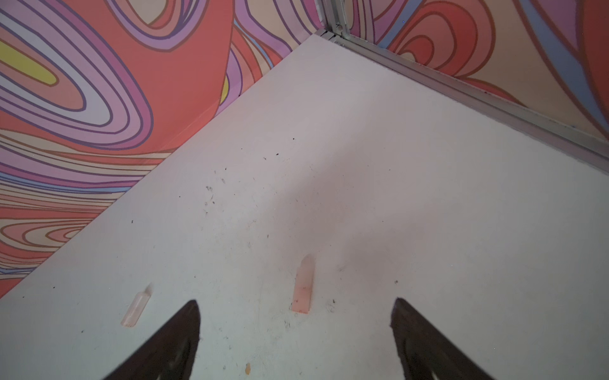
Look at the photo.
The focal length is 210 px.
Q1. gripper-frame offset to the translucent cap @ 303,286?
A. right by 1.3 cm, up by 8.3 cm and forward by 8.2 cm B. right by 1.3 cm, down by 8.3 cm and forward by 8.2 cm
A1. B.

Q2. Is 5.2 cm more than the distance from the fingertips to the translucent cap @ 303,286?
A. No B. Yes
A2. A.

